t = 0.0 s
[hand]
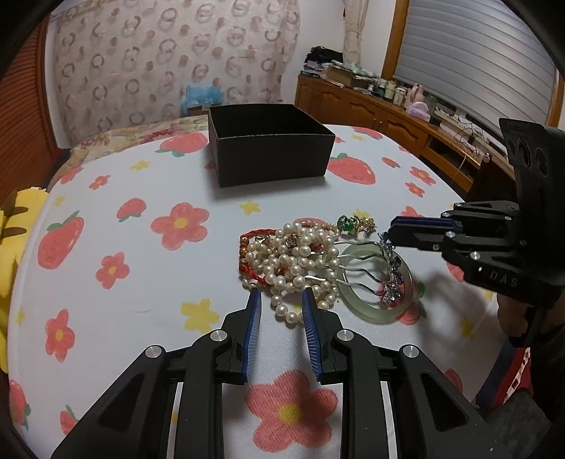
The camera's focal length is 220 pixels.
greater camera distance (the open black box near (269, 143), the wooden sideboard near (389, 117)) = The wooden sideboard.
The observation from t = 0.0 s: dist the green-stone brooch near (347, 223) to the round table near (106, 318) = 217mm.
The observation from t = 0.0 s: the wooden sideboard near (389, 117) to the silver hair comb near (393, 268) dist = 1451mm.
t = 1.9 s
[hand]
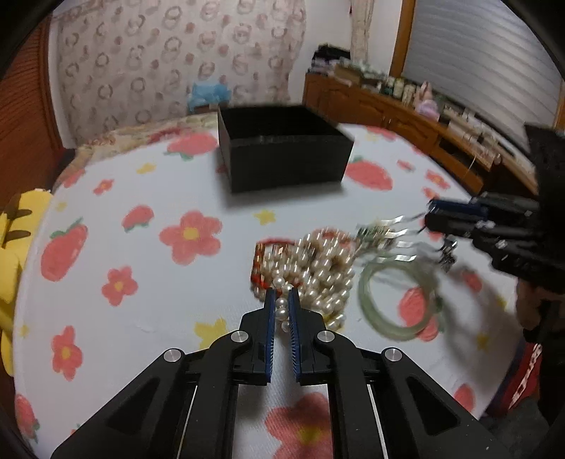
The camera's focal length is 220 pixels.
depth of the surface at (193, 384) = 60mm.
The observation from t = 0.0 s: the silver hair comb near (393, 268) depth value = 158mm.
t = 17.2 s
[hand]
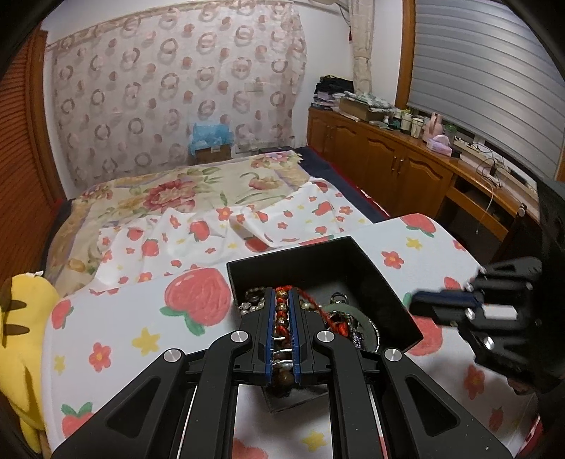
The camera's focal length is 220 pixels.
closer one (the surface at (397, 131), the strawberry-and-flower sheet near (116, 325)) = The strawberry-and-flower sheet near (116, 325).
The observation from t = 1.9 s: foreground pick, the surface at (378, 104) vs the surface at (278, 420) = The surface at (278, 420).
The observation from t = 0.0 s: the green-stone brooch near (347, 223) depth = 192mm.
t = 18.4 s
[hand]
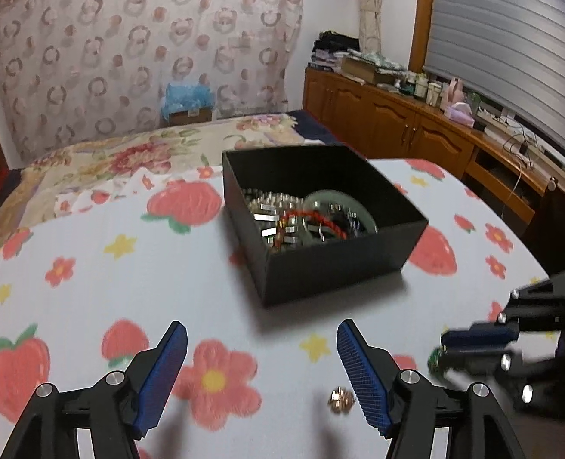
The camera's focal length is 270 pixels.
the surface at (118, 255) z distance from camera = 194mm.
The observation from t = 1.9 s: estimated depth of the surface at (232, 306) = 137mm.
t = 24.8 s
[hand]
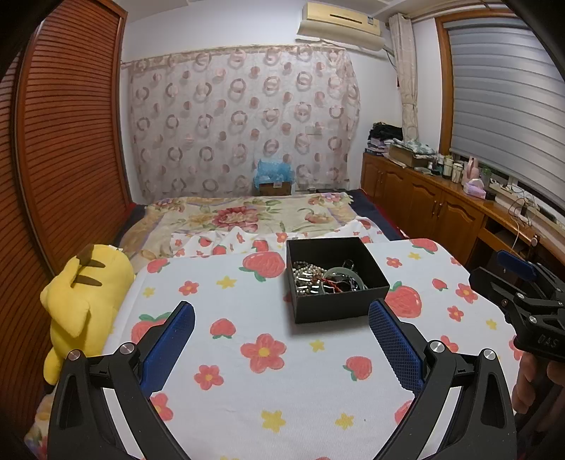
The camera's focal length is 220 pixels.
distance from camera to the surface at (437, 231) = 1257mm.
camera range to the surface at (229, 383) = 204mm.
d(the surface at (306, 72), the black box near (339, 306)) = 2169mm.
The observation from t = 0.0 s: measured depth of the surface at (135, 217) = 177mm.
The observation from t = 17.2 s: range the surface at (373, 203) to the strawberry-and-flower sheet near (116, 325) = 1004mm.
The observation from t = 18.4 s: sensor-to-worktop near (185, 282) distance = 183mm.
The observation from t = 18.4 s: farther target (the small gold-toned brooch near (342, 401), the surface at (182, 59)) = The surface at (182, 59).
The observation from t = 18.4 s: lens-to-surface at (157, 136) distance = 1079mm.
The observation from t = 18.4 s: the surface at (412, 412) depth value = 55mm.
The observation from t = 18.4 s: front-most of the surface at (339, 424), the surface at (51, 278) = The surface at (339, 424).
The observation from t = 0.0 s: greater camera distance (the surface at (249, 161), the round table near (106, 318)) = The surface at (249, 161).
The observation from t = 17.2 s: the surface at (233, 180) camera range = 1028mm.
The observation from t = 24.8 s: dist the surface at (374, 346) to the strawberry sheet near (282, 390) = 128mm.
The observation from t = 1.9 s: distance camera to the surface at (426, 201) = 247mm.
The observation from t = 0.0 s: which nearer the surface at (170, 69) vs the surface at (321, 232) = The surface at (321, 232).
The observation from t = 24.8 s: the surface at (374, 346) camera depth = 241mm.
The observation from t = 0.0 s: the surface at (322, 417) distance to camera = 95mm.
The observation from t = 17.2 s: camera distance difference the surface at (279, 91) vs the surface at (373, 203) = 702mm.
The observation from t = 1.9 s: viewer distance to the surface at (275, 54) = 1468mm.
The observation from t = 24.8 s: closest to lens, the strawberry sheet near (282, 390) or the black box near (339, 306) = The strawberry sheet.
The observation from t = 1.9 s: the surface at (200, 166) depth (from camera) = 237mm.
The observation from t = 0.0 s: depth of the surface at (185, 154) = 260mm.
